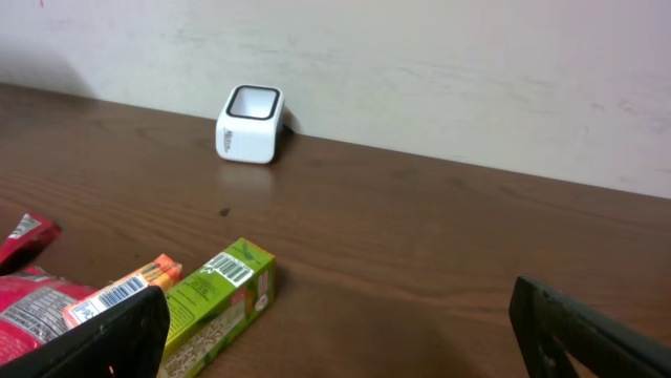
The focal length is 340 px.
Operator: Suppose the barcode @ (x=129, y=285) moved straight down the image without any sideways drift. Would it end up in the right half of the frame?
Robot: no
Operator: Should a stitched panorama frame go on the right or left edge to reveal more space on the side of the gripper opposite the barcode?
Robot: right
